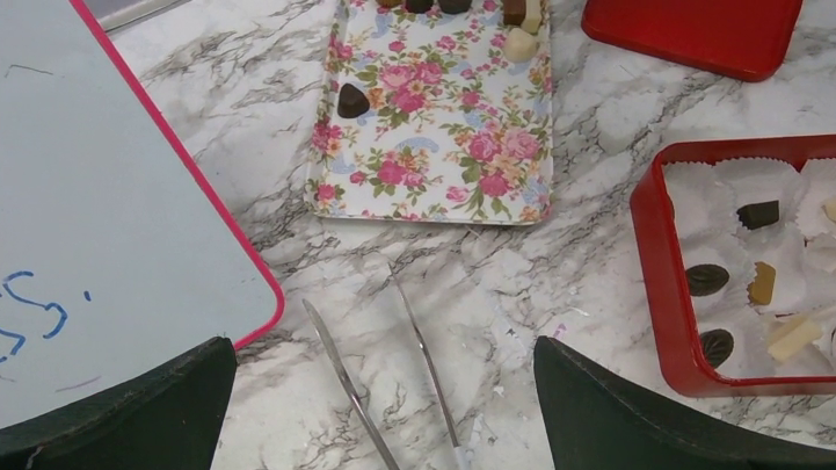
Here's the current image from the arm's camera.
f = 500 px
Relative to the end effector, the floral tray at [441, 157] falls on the right.
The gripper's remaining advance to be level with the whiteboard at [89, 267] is 137 millimetres.
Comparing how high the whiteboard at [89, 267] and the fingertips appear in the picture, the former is higher.
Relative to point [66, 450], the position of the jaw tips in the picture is higher.
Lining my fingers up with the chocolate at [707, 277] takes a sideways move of 241 millimetres right.
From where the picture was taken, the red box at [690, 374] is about 340 millimetres away.
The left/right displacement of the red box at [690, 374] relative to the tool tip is 201 millimetres right.
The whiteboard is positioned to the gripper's left.
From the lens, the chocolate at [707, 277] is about 385 millimetres away.
